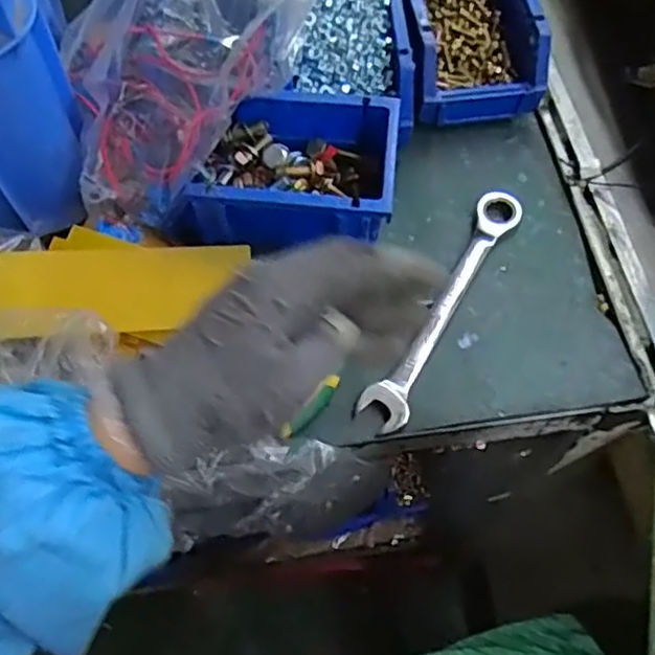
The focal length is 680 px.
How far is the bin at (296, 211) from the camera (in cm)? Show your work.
Opposite edges: (172, 212), (391, 212)
Actual size across the view ≈ 16.0 cm
Size in the image = 391 − 172 = 219 px
Distance = focal length × actual size / size in the image = 680 × 16.0 / 219 = 49.7 cm
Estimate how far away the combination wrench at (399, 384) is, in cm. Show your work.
Opposite edges: (519, 202), (379, 433)
Actual size across the view ≈ 19.2 cm
Size in the image = √((519 − 379)² + (433 − 202)²) = 270 px
Distance = focal length × actual size / size in the image = 680 × 19.2 / 270 = 48.4 cm
